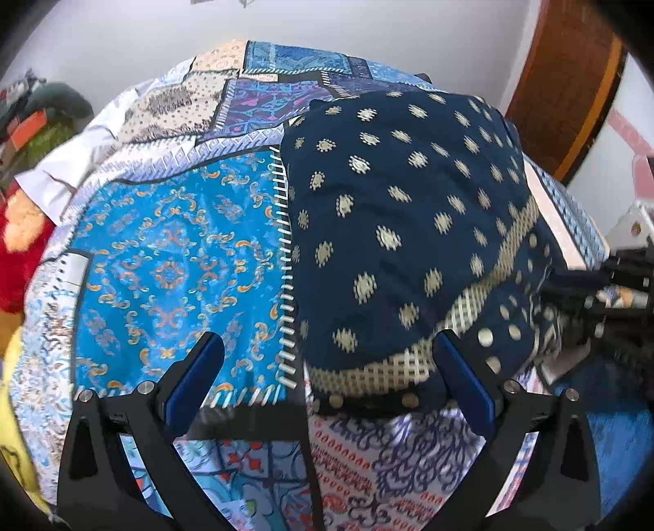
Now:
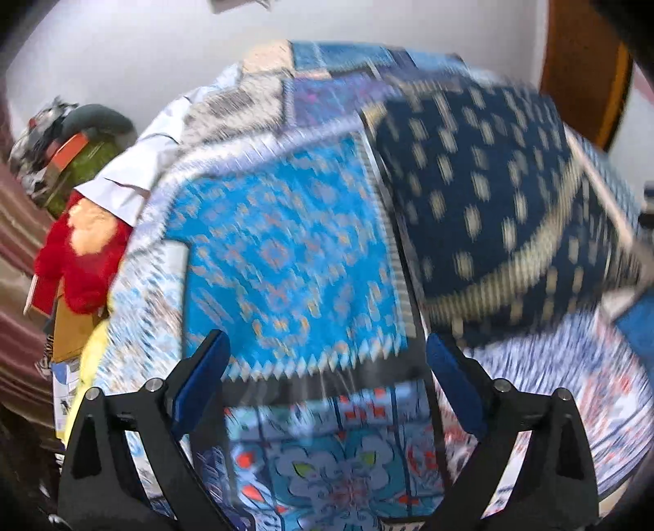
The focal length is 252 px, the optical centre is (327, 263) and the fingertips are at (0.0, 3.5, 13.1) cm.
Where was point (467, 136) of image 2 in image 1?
[390, 163]
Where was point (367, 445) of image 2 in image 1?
[247, 492]
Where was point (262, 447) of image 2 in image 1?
[150, 475]
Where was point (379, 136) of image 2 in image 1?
[288, 154]
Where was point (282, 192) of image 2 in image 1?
[188, 207]
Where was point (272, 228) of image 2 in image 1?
[172, 248]
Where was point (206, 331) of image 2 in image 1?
[94, 354]
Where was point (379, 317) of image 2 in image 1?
[262, 363]
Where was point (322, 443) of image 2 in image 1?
[206, 481]
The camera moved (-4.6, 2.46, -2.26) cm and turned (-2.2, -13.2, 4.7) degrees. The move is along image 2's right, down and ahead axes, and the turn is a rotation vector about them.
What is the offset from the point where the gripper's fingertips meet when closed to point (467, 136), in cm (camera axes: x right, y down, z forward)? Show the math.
Same point in image 1: (390, 163)
Lens distortion: too large to triangulate
Depth ≈ 14.6 cm
Right of the camera ≈ 10.2 cm
Down from the camera ≈ -9.3 cm
Offset = (right, down, depth) - fingertips = (10.2, -9.3, 14.6) - (0.0, 3.5, 13.1) = (10.2, -12.8, 1.5) cm
Would the fingertips close on that exact spot? no
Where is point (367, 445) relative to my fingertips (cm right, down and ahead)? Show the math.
Same point in image 1: (247, 492)
Lens distortion: too large to triangulate
Depth ≈ 15.1 cm
Right of the camera ≈ 3.0 cm
Down from the camera ≈ 13.7 cm
Offset = (right, down, depth) - fingertips = (3.0, 13.7, 15.1) - (0.0, 3.5, 13.1) = (3.0, 10.2, 2.0) cm
Would the fingertips close on that exact spot? no
